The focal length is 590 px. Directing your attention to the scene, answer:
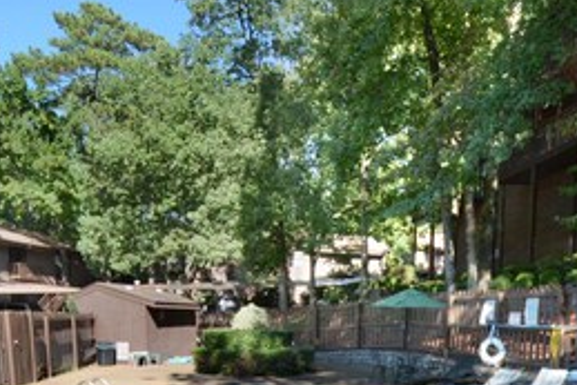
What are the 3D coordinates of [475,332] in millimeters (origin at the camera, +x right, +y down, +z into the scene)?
(5184, 3955, 16173)

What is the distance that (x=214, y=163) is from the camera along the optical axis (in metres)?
28.1

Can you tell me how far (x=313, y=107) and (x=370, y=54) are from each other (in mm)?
5177

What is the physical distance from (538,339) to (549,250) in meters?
10.4

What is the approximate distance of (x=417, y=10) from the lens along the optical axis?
19.6m

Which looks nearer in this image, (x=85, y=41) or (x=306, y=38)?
(x=306, y=38)

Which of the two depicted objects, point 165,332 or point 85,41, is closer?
point 165,332

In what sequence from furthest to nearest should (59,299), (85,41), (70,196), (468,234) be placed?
(85,41)
(70,196)
(59,299)
(468,234)

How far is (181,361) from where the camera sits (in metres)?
20.7

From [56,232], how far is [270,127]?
18213 millimetres

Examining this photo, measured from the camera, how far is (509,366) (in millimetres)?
14005

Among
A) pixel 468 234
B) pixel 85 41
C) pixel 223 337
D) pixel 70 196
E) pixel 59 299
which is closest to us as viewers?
pixel 223 337

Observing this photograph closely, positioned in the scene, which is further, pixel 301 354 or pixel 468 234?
pixel 468 234

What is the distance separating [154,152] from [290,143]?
7.33m

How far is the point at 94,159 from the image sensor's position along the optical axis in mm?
30180

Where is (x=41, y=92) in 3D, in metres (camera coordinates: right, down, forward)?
(-14.10, -5.47, 34.64)

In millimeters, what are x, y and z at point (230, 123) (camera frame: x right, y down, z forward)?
(-2693, -2984, 27934)

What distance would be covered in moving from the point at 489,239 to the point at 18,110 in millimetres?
24910

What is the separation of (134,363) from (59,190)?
1550 centimetres

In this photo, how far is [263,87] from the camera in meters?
28.0

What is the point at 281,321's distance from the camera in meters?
24.1

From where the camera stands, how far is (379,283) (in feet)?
98.0

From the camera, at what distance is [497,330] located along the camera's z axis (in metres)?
15.0
